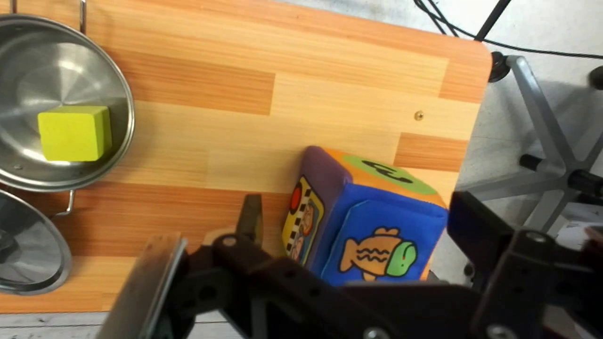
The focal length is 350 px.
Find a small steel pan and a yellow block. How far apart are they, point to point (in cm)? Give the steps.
Small steel pan: pixel (127, 108), depth ~ 23.4 cm
Yellow block: pixel (70, 134), depth ~ 20.6 cm
Gap across the image ~ 2.9 cm
Depth gap = 23.4 - 20.6 = 2.8 cm
Distance = sqrt(gap across the image**2 + depth gap**2) = sqrt(2.9**2 + 2.8**2) = 4.0 cm
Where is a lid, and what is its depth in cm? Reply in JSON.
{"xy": [33, 249], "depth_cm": 23.4}
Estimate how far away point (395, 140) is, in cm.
28.8
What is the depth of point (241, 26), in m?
0.239
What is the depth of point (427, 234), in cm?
21.3
